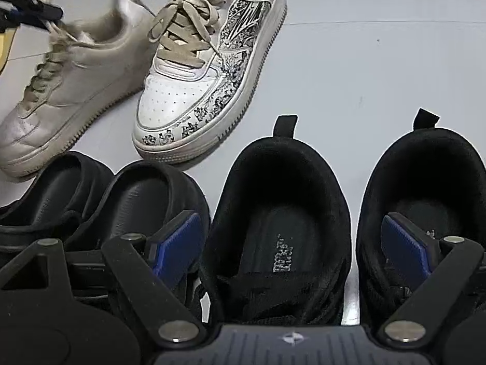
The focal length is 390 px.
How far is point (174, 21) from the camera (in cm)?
38.9
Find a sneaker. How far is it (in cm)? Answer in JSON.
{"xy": [219, 25], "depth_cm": 38.9}
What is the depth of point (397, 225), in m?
0.127
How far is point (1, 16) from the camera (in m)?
0.295
